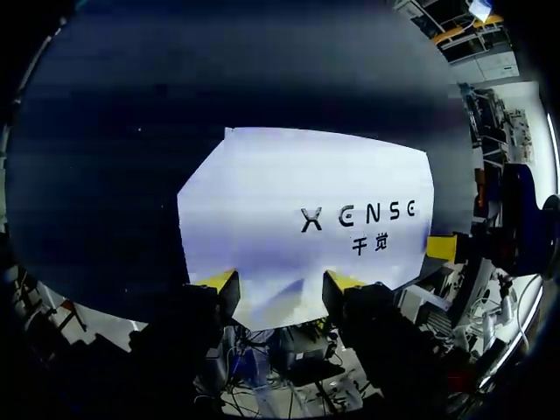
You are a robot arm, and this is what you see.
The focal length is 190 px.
(1) Looking at this photo, what's the depth of the spot at pixel 300,280? I need it in m. Leave out the unit.
Solution: 0.118
(2) At what distance from the camera does the spot at pixel 407,198 appear? I need it in m. Leave out the unit.
Solution: 0.146
(3) What's the camera depth reading for the spot at pixel 390,249? I need it in m. Leave out the unit.
Solution: 0.143
(4) Looking at this photo, what's the depth of the spot at pixel 300,336? I need it in m. Leave out the unit.
Solution: 0.813
(5) What distance is the spot at pixel 232,343 from the camera at? I need it in m. Leave out the unit.
Solution: 0.772
(6) If I'm looking through this camera, how far away is the spot at pixel 202,119? I need it in m. Leave out the unit.
Solution: 0.129
(7) How far off is the spot at pixel 304,136 from whoever took this picture? I need it in m. Leave out the unit.
Solution: 0.110
